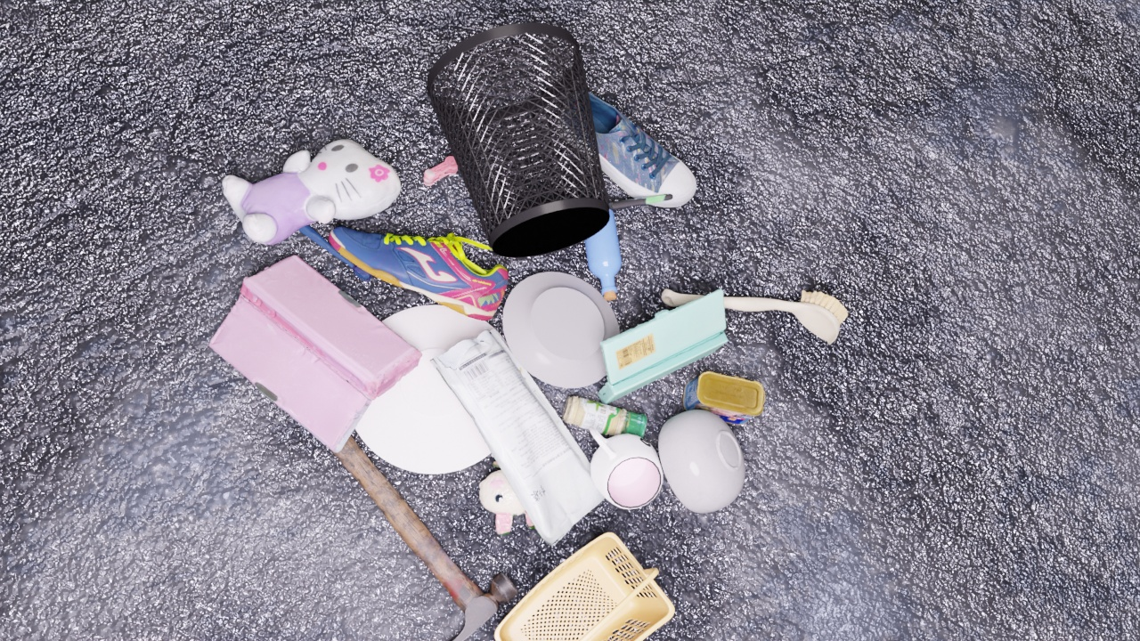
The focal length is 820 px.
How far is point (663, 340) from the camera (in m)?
1.060
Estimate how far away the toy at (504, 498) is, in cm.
103.9
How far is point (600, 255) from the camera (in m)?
1.135
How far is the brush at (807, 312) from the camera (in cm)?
117.8
